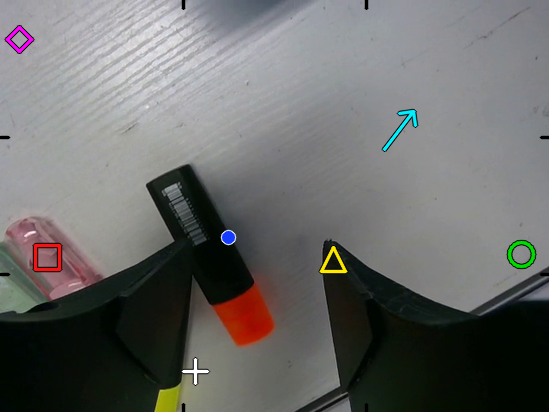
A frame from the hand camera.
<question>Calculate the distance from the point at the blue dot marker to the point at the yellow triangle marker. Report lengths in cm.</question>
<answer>7.0 cm.</answer>
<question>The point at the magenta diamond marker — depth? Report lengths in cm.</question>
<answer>14.5 cm.</answer>
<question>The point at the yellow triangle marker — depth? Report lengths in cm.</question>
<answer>12.3 cm.</answer>
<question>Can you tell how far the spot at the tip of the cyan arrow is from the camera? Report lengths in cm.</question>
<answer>17.7 cm.</answer>
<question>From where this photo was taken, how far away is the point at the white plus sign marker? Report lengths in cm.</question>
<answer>20.8 cm.</answer>
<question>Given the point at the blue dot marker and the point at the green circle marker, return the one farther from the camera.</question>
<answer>The point at the green circle marker.</answer>
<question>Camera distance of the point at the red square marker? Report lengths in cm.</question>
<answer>16.4 cm.</answer>
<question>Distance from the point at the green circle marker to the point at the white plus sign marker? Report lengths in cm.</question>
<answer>22.1 cm.</answer>
